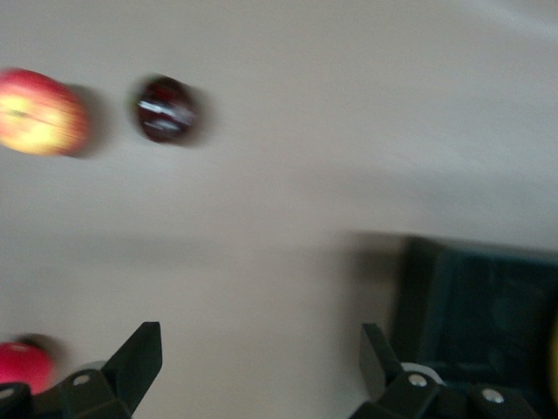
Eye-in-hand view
How long would a straight line from point (x=269, y=209) to point (x=117, y=86) be, in cm? Round it. Number only.
20
What depth does the camera see the plain red pomegranate @ (x=23, y=367) at, in cm? Round it. Number only.
34
Check if the apple @ (x=39, y=113) is closer to camera than point (x=462, y=274).
Yes
